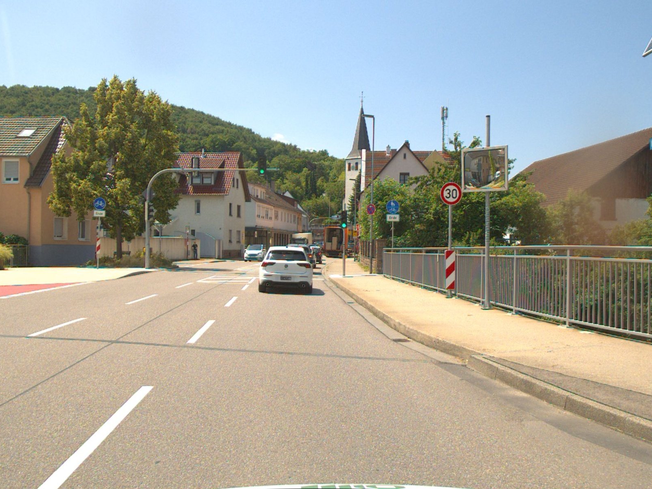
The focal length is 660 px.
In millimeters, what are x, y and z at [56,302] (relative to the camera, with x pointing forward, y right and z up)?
(15792, -6498, -1345)

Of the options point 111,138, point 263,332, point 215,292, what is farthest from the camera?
point 111,138

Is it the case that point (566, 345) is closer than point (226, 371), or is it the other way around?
point (226, 371)

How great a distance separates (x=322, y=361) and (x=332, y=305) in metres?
8.42

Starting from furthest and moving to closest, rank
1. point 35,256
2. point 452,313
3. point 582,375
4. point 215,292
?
1. point 35,256
2. point 215,292
3. point 452,313
4. point 582,375

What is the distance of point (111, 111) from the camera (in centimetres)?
4092

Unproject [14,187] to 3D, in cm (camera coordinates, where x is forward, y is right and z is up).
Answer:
(4151, -1980, 347)

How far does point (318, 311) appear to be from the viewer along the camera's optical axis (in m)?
15.4

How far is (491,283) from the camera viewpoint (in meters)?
14.9

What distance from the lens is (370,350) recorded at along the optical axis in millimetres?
9459

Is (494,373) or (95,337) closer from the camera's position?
(494,373)

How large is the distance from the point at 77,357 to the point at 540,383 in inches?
228

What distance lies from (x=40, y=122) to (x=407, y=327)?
1610 inches

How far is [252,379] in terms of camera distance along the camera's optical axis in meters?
7.41

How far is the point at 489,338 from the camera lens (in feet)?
31.9

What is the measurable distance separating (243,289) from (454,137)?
18.3 meters

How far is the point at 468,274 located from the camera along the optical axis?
1724 centimetres

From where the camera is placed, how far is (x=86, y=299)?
16786mm

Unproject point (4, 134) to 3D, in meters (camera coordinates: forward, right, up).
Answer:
(43.96, -21.60, 7.04)

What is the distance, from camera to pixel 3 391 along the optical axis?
665 centimetres

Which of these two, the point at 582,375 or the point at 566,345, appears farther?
the point at 566,345

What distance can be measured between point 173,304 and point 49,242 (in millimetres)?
29742

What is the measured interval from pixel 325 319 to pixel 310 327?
59.8 inches
